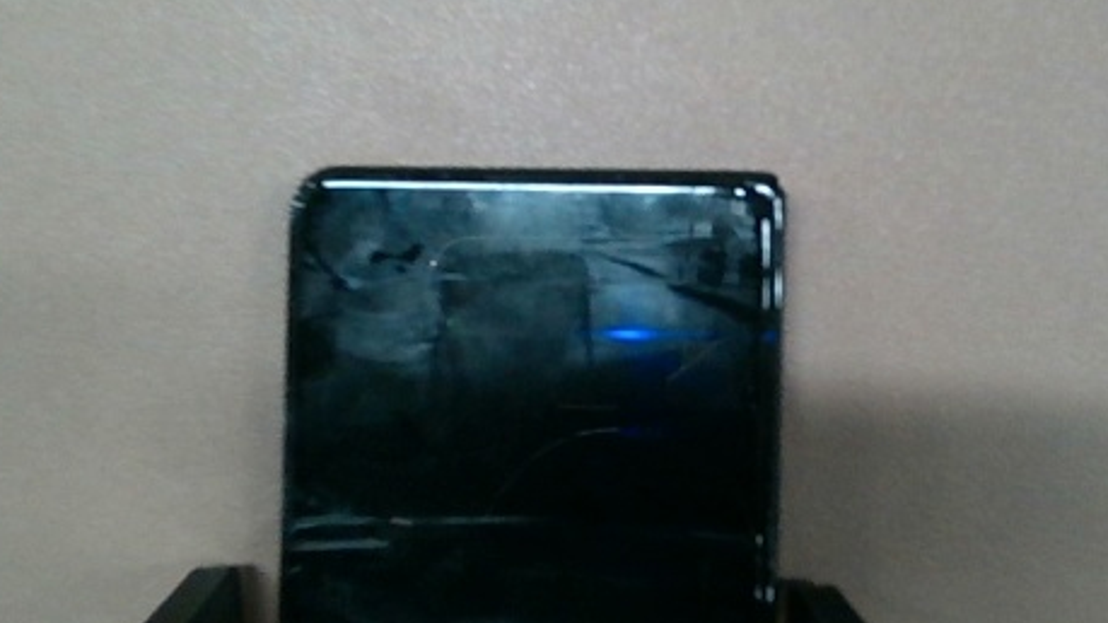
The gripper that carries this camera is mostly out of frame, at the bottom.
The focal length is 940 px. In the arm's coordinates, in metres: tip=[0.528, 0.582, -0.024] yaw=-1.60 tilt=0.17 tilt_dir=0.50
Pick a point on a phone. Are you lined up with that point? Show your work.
Phone: pixel (532, 472)
Going straight down, the gripper lands at: (526, 597)
Offset right in the image ≈ 0.005 m
Offset up in the image ≈ 0.027 m
Image right, in the arm's axes = (cos(yaw), sin(yaw)) = (cos(-1.60), sin(-1.60)) = (-0.029, -1.000)
Image up, in the arm's axes = (-sin(yaw), cos(yaw)) = (1.000, -0.029)
Move = offset right × image right + offset up × image up = 0.005 × (-0.029, -1.000) + 0.027 × (1.000, -0.029) = (0.027, -0.006) m
Goal = tip + move = (0.528, 0.582) + (0.027, -0.006) = (0.555, 0.576) m
Length of the move = √(0.027² + (-0.006)²) = 0.028 m
Lined up (within 0.02 m)? 0.028 ≥ 0.02, so no
